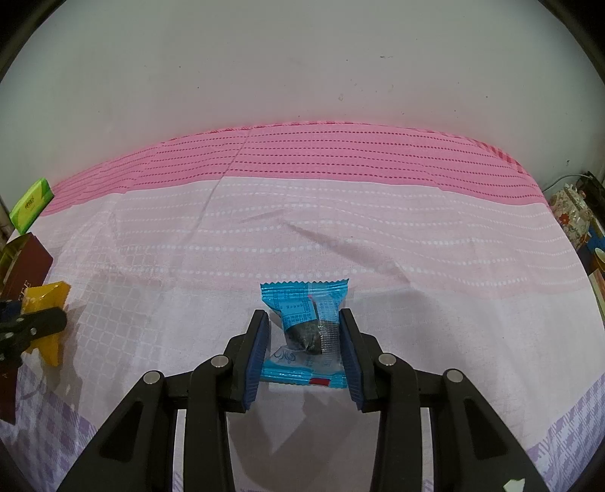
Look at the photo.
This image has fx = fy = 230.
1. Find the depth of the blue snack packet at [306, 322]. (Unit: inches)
Roughly 4.3 inches from the viewpoint.
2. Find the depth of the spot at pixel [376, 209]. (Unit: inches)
Roughly 7.1 inches from the viewpoint.
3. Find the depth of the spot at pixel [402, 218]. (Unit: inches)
Roughly 6.8 inches from the viewpoint.
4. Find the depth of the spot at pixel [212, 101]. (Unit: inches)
Roughly 9.5 inches from the viewpoint.
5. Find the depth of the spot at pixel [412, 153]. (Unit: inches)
Roughly 8.8 inches from the viewpoint.
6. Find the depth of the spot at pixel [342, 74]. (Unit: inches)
Roughly 8.1 inches from the viewpoint.
